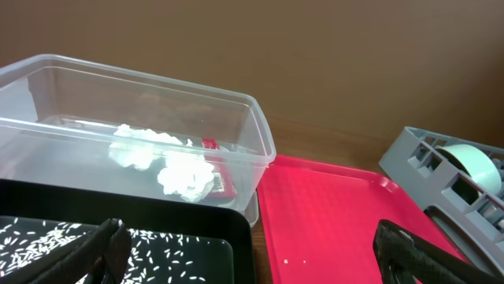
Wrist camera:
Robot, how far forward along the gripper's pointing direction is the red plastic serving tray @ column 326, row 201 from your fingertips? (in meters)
~0.259 meters

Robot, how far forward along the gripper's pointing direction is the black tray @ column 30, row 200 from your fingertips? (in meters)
~0.126 meters

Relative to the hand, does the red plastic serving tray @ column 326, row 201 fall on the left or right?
Right

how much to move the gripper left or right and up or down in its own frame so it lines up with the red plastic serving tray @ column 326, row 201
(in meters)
Right: 0.120 meters; down: 0.195 meters

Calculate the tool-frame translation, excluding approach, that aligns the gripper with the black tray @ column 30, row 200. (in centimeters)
Left: 21.8 centimeters; down: 8.8 centimeters

